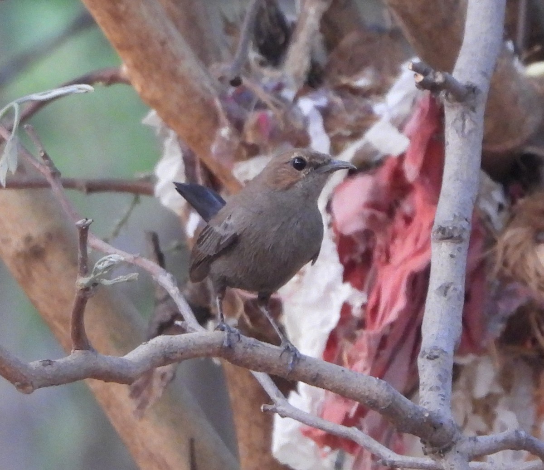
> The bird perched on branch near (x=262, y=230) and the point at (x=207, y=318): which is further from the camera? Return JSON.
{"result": "point at (x=207, y=318)"}
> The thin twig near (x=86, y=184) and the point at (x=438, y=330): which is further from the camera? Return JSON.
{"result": "thin twig near (x=86, y=184)"}
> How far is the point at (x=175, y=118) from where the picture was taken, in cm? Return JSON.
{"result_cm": 59}
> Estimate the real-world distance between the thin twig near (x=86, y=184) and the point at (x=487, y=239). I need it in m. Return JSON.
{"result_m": 0.23}
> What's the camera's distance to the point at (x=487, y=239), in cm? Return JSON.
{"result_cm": 58}
